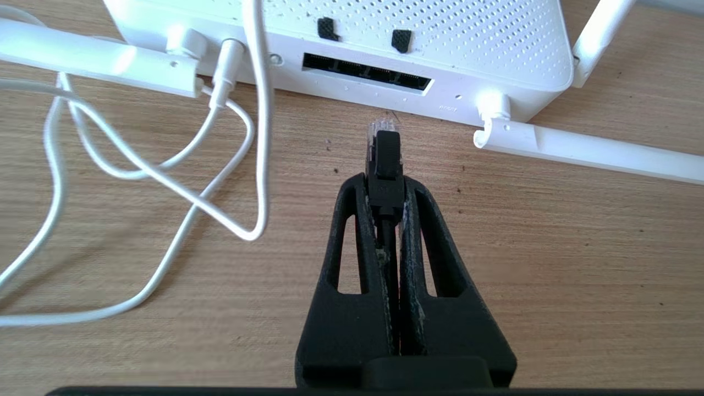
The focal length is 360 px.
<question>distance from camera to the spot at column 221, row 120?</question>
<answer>That's 15.1cm.</answer>
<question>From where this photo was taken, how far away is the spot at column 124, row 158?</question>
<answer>Roughly 13.8cm.</answer>
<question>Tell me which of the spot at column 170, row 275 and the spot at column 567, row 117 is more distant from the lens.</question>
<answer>The spot at column 567, row 117 is further away.</answer>
